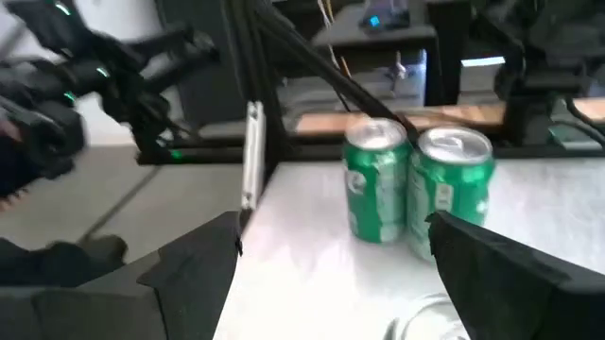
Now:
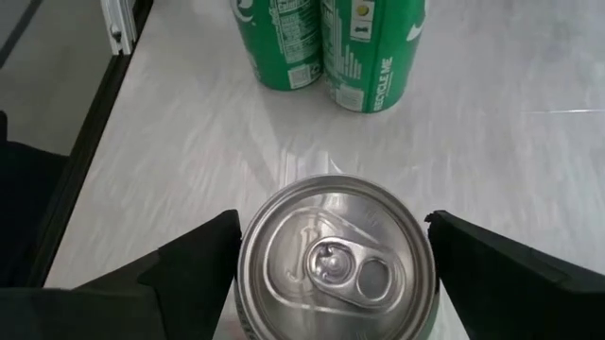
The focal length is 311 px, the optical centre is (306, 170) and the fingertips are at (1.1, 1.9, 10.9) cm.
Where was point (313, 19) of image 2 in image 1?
[402, 194]
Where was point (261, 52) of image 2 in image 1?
[362, 212]
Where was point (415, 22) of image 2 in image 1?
[483, 200]
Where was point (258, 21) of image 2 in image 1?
[365, 191]
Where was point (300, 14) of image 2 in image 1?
[394, 190]
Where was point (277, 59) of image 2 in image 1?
[373, 218]
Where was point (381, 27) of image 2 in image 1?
[458, 201]
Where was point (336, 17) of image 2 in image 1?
[424, 193]
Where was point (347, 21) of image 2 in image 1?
[432, 196]
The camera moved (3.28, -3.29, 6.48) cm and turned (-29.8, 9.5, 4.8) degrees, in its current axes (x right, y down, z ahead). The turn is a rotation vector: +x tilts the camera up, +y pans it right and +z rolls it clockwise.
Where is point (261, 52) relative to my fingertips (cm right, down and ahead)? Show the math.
Match in image 1: (362, 212)
Lens distortion: small
Without the rotation = (362, 212) rotated by (29.8, -9.5, -4.8) degrees = (307, 41)
Parallax in x = 307 − 261 = 46 px
Pixels from centre = 307 − 306 = 1 px
Depth = (focal length × move right − pixels from centre × move ahead) / parallax = (311 × 3.28 − 1 × 6.48) / 46 = (1020.08 − 6.48) / 46 = 1013.6 / 46 = 22.0 cm
Right of the camera = (x − centre x) × depth / focal length = (261 − 306) × 22.0 / 311 = -3.2 cm
Down from the camera = (y − centre y) × depth / focal length = (52 − 170) × 22.0 / 311 = -8.3 cm
From the fingertips = (right, down, depth) − fingertips = (-3.2, -8.3, 22.0) − (1.1, 1.9, 10.9) = (-4.3, -10.2, 11.1) cm
Is that point where the fingertips would close? no
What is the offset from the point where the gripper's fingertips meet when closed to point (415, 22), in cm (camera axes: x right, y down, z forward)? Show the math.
Match in image 1: (483, 200)
Lens distortion: small, but the parallax is too slight for a reliable depth
Estimated depth ≈ 17.0 cm
Right of the camera = (x − centre x) × depth / focal length = (415 − 306) × 17.0 / 311 = 6.0 cm
Down from the camera = (y − centre y) × depth / focal length = (22 − 170) × 17.0 / 311 = -8.1 cm
From the fingertips = (right, down, depth) − fingertips = (6.0, -8.1, 17.0) − (1.1, 1.9, 10.9) = (4.9, -10.0, 6.1) cm
Is that point where the fingertips would close? no
